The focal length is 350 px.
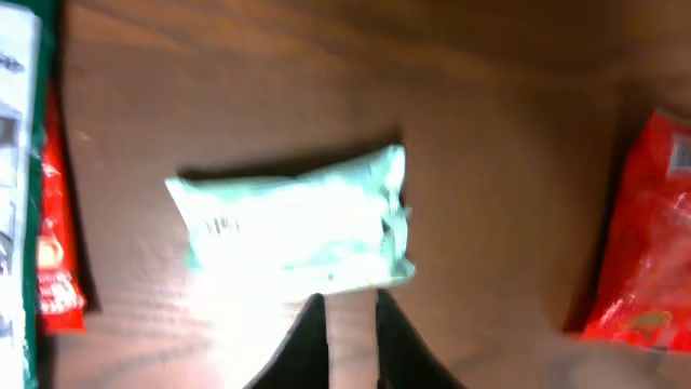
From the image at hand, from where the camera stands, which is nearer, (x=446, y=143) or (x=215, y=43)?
(x=215, y=43)

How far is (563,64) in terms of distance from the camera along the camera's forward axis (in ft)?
0.704

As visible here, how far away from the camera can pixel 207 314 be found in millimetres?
222

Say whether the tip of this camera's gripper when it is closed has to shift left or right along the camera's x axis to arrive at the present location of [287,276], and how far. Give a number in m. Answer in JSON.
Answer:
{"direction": "left", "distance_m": 0.032}

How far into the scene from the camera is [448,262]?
0.232 meters

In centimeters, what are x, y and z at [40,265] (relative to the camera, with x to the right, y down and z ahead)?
(-16.8, 4.0, 19.3)

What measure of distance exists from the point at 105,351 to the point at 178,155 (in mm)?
136

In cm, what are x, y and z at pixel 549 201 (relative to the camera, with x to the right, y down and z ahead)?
(13.7, 0.6, 23.1)

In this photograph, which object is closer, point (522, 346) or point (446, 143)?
point (446, 143)

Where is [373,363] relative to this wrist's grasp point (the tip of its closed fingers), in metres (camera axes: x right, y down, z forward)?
(0.021, 0.082, 0.145)

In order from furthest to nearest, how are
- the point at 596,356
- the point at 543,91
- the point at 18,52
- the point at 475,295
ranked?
the point at 596,356, the point at 475,295, the point at 543,91, the point at 18,52

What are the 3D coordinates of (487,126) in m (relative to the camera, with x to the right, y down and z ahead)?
(0.090, -0.041, 0.217)

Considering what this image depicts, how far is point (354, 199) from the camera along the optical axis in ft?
0.659

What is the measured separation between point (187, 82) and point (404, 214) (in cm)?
14.9

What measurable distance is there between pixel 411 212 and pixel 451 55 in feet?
0.319

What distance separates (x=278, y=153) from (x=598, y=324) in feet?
0.785

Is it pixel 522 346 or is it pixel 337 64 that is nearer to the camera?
pixel 337 64

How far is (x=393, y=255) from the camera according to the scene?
0.222 metres

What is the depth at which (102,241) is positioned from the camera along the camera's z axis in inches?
8.12

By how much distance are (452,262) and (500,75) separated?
0.121 m

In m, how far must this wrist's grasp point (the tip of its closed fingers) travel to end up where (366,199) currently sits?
0.114

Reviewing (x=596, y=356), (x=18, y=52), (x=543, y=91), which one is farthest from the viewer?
(x=596, y=356)

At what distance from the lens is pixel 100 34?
18.5 centimetres

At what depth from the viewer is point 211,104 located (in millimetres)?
198

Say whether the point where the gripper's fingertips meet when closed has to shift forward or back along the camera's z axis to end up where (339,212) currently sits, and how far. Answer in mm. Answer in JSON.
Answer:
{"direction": "forward", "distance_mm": 106}

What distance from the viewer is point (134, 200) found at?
8.02 inches

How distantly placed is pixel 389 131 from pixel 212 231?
4.62 inches
